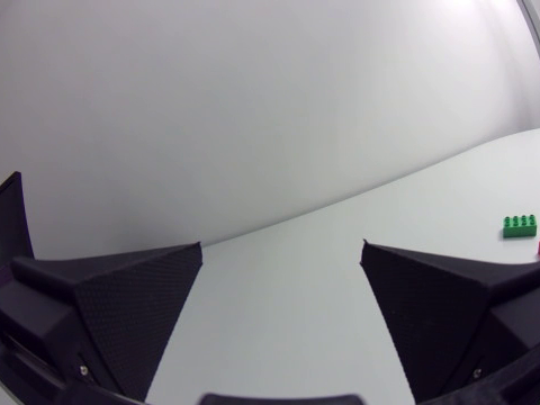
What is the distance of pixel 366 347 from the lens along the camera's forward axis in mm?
247

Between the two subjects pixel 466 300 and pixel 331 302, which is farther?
pixel 331 302

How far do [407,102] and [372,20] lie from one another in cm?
30.0

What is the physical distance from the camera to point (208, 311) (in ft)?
1.484

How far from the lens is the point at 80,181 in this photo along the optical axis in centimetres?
80.4

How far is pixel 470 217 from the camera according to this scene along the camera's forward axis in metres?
0.371

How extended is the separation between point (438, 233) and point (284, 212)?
49.3 cm

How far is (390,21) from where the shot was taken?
623 mm

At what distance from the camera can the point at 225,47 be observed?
2.208 feet

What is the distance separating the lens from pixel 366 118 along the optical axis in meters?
0.720

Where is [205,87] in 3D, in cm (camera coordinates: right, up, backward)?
(-20.1, 34.9, -70.9)

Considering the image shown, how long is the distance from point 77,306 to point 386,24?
0.944 metres

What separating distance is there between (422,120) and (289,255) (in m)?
0.620

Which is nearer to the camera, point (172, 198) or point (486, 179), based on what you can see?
point (486, 179)

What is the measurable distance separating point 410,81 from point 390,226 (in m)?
0.522

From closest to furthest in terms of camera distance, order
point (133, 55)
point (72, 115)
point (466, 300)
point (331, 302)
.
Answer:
point (466, 300)
point (331, 302)
point (133, 55)
point (72, 115)

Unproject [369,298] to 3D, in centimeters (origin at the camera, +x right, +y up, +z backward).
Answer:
(13.9, -13.9, -32.6)

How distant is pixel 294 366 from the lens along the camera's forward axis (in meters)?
0.263

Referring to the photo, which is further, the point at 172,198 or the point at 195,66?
the point at 172,198

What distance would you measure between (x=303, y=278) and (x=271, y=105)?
1.665 feet

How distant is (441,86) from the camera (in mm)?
672

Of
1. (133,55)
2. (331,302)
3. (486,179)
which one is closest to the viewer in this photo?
(331,302)

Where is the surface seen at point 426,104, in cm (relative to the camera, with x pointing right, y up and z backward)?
(52.7, 32.2, -69.4)
